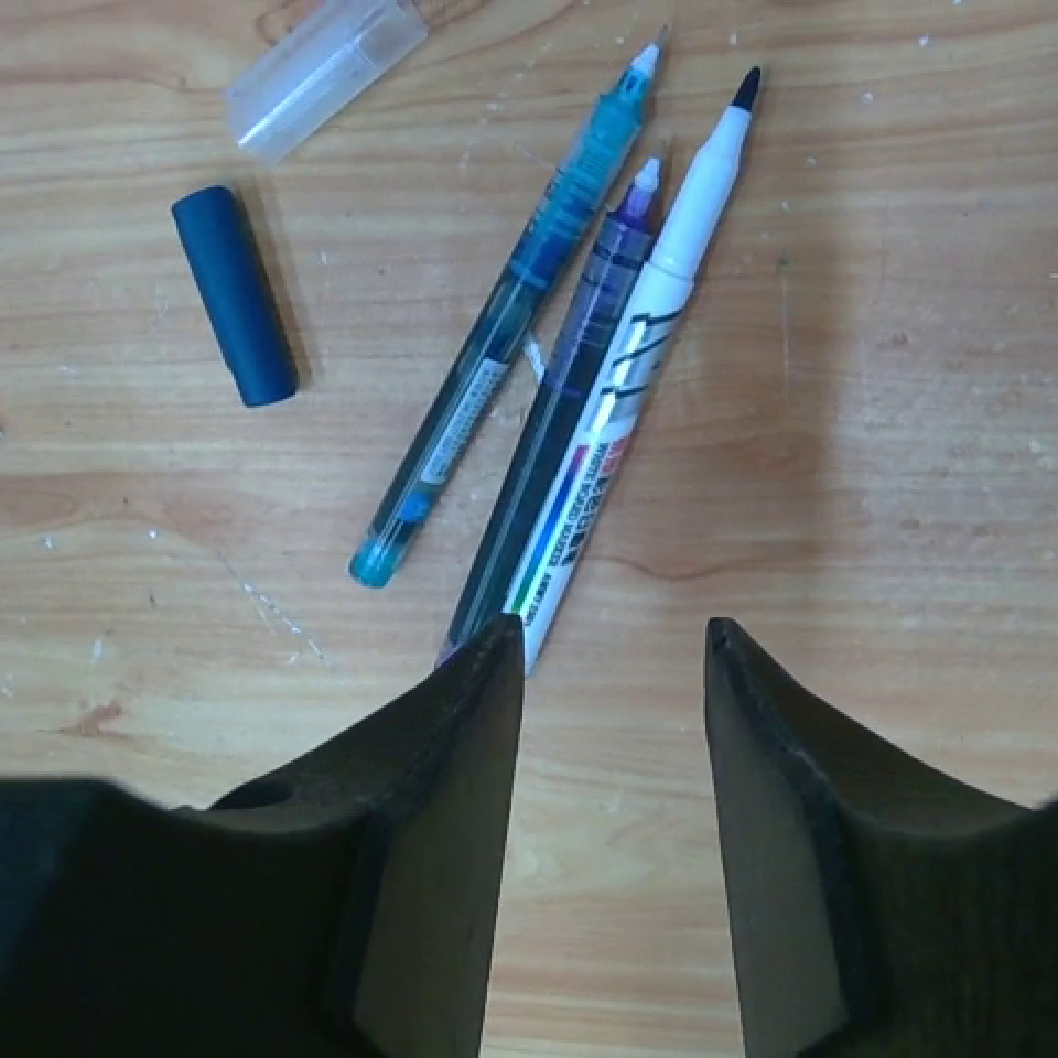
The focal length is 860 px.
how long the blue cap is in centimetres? 4.1 centimetres
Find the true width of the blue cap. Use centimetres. 1.2 centimetres
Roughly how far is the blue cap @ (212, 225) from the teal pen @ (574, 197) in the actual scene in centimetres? 7.0 centimetres
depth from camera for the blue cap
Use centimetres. 16.2 centimetres
